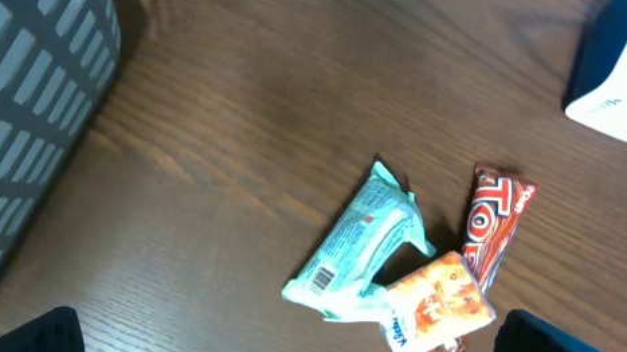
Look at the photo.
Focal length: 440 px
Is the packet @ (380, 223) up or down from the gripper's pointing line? It's down in the gripper's frame.
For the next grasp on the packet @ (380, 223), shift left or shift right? Easy: right.
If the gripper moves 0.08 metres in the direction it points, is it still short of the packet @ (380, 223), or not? yes
